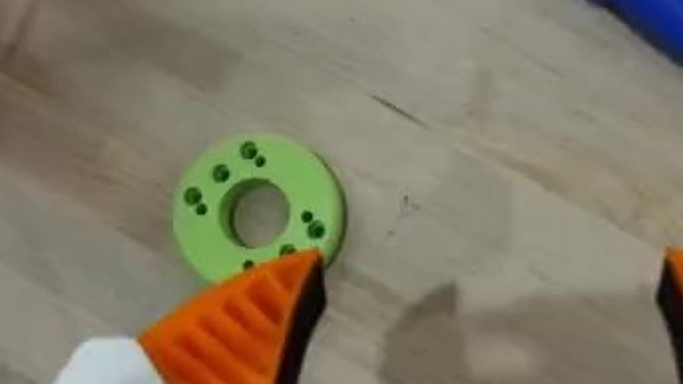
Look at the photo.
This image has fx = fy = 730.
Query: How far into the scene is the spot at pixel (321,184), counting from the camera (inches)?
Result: The spot at pixel (321,184) sits about 16.7 inches away.
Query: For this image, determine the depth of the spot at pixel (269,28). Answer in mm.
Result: It's about 466 millimetres away.
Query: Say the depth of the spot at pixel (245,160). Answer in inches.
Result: Approximately 17.0 inches.
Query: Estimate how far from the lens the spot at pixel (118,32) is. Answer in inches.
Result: It's 19.0 inches away.
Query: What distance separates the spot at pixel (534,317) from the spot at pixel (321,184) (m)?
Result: It comes to 0.146 metres.
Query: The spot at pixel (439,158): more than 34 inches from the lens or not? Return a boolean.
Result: false
